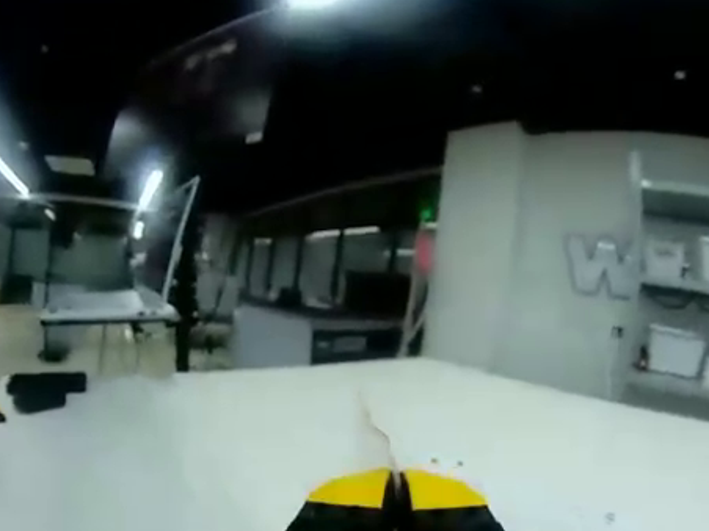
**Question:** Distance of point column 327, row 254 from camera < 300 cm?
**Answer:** No

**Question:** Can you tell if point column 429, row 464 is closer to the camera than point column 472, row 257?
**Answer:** Yes

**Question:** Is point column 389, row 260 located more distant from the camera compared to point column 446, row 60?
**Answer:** Yes

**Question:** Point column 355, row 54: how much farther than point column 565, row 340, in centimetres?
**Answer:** 38

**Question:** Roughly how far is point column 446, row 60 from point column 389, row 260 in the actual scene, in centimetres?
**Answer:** 214

